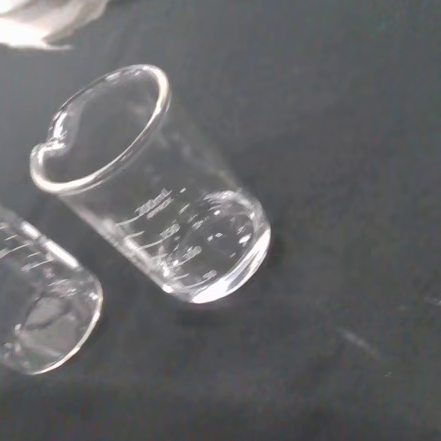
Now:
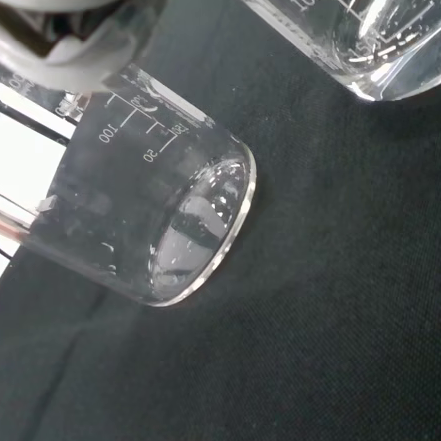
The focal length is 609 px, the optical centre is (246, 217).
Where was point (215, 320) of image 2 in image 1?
[68, 394]
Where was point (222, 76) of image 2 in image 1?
hidden
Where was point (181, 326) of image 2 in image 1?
[43, 391]
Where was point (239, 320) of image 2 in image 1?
[84, 399]
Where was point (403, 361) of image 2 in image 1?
out of view
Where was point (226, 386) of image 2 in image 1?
[73, 436]
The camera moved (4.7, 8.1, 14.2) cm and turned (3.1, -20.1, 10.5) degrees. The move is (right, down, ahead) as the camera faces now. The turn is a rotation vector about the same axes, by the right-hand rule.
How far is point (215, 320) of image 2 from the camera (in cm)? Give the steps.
Same point in image 1: (68, 394)
Lens distortion: small
Corrected for the turn = (68, 394) rotated by (-3.1, 20.1, -10.5) degrees = (322, 434)
Parallax in y = 434 - 320 = 114 px
Pixels from centre = 434 - 217 = 217 px
Depth = (focal length · move down - pixels from centre · move ahead) / parallax = (609 · 8.1 - 217 · 14.2) / 114 = (4932.9 - 3081.4) / 114 = 1851.5 / 114 = 16.2 cm
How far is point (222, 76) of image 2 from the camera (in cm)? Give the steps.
Same point in image 1: hidden, so can't triangulate
Depth ≈ 27.4 cm
